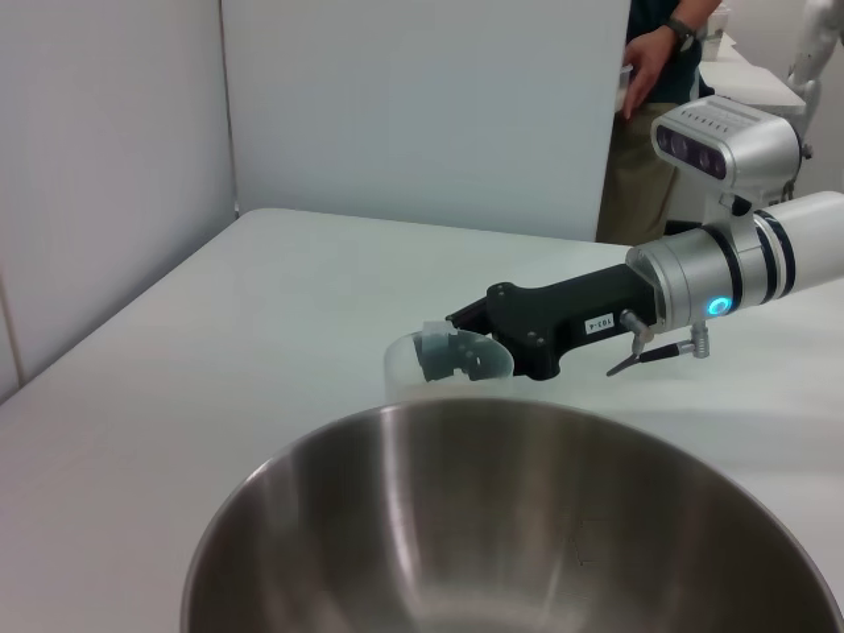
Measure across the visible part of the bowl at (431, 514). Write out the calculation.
True span ≈ 20.6 cm
Opposite edges: (215, 516), (772, 516)
Apparent span = 772 − 215 = 557 px
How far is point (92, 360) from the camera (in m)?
0.57
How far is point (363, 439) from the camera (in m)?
0.35
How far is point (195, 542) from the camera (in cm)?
41.7
